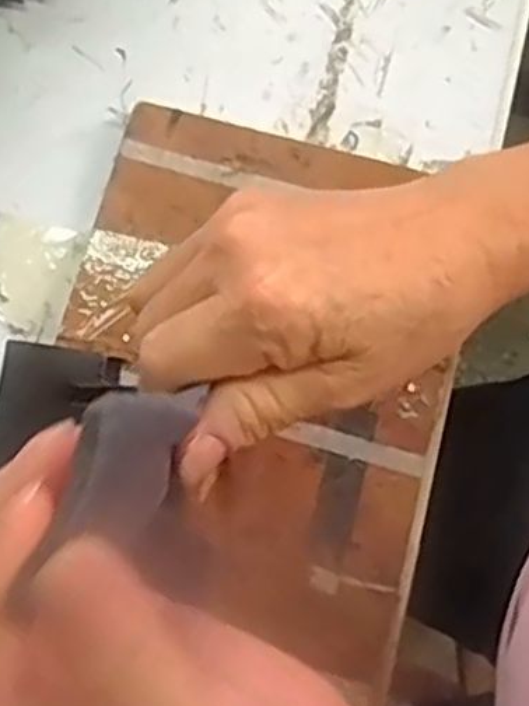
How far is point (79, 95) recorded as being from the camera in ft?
1.48

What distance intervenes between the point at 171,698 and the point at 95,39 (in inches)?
14.40

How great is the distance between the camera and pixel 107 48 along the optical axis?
1.487 ft

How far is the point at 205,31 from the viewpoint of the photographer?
453 millimetres

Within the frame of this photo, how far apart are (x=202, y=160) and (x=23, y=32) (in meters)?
0.12

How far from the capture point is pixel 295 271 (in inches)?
9.57

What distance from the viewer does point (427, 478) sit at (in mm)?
415

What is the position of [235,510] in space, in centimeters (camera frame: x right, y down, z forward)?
(-1.3, 6.8, 41.0)

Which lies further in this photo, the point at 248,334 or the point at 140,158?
the point at 140,158

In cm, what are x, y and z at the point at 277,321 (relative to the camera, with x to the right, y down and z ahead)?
(0.3, -0.9, 23.8)

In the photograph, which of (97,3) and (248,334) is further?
(97,3)

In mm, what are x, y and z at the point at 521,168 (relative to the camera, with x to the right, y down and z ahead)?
(81, -58, 281)

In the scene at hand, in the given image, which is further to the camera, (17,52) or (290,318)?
(17,52)

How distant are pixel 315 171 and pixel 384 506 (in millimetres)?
158

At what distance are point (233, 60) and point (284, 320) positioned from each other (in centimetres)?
25.7

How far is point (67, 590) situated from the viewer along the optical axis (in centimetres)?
16.5

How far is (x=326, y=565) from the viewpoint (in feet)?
1.34

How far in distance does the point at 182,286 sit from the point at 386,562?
0.667 feet

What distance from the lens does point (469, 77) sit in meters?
0.45

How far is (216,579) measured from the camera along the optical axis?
0.40 m

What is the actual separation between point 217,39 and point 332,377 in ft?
0.87
